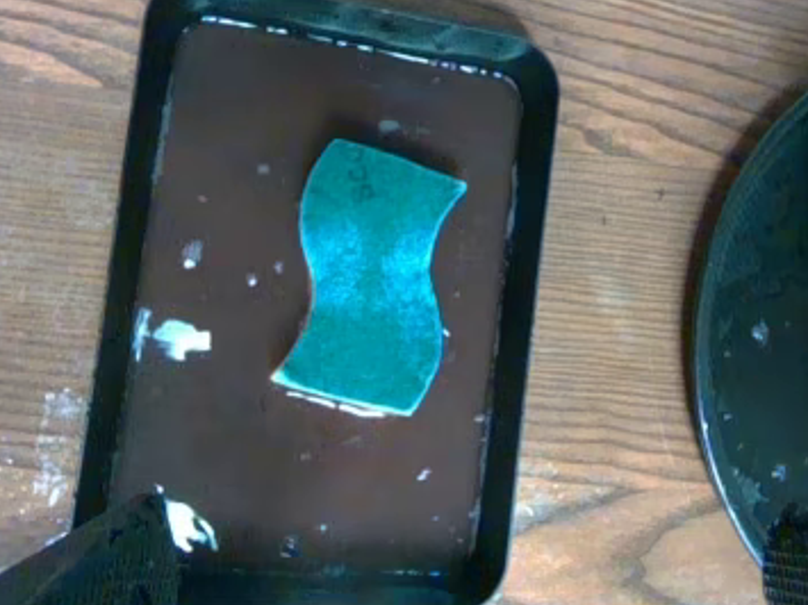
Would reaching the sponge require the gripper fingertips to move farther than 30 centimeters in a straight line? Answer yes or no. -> no
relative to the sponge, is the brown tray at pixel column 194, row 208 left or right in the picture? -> left
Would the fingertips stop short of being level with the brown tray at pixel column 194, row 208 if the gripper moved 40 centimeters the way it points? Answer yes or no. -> no
